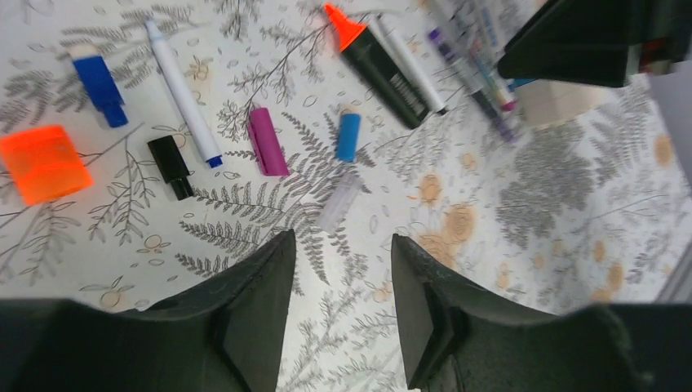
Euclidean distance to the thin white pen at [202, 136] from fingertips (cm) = 10
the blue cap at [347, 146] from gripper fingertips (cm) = 10
